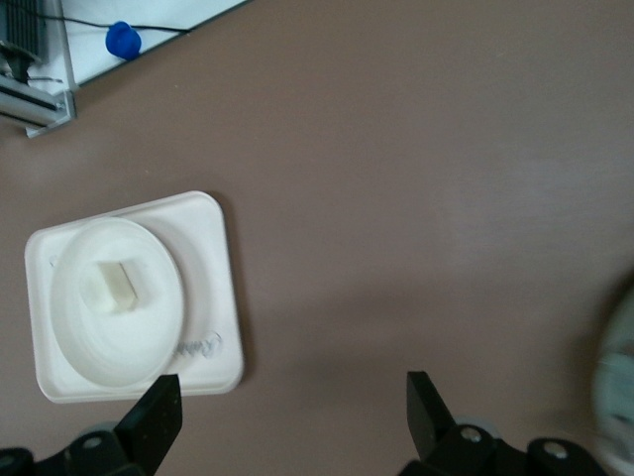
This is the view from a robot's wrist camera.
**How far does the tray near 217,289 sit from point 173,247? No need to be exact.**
about 75 mm

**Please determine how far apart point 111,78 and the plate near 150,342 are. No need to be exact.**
about 335 mm

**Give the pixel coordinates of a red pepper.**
I can't tell, because I don't see any red pepper.

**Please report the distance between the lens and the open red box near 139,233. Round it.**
I can't spot any open red box.

